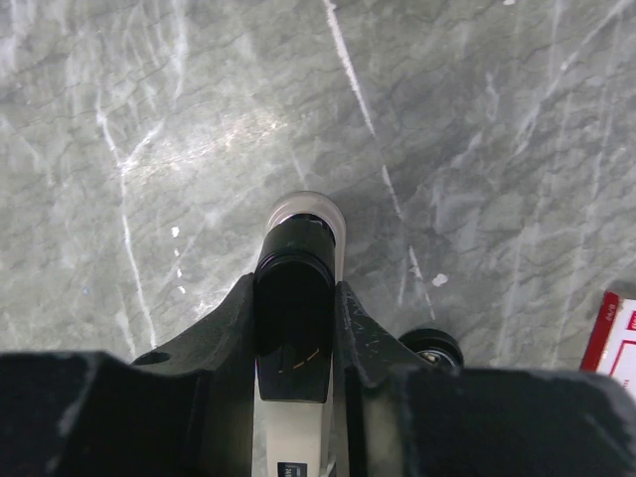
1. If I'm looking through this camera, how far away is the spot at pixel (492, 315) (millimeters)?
191
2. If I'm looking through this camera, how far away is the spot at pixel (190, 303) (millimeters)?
192
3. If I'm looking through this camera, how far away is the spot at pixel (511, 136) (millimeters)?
168
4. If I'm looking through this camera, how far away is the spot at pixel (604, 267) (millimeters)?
184
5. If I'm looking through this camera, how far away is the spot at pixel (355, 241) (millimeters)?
182
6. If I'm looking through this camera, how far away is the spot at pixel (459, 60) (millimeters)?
161
